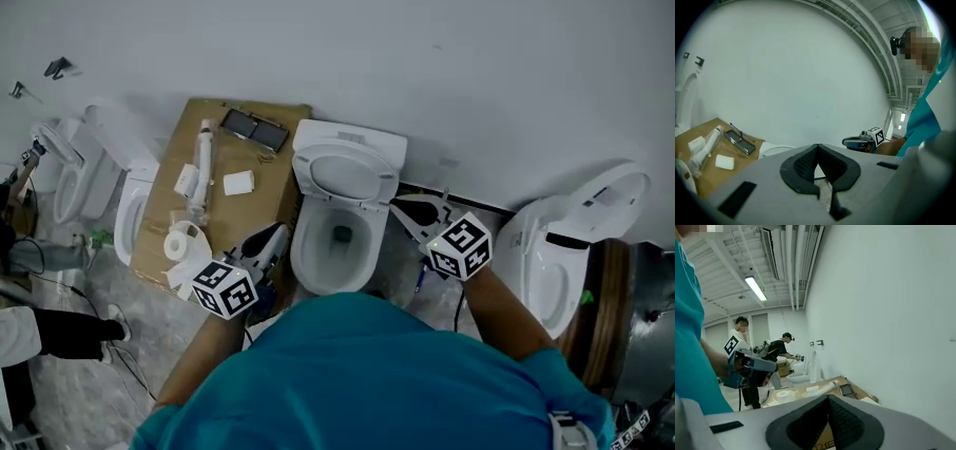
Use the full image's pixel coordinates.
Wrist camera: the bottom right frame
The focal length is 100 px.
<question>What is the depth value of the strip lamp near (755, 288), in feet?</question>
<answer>7.1 feet</answer>
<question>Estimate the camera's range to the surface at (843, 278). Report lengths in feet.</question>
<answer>2.7 feet</answer>
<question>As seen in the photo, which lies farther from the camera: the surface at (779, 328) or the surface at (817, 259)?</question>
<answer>the surface at (779, 328)</answer>
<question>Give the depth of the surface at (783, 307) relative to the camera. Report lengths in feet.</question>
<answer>13.6 feet</answer>
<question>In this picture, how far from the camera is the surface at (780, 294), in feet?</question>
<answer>11.2 feet</answer>
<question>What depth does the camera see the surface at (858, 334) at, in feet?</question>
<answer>2.3 feet</answer>
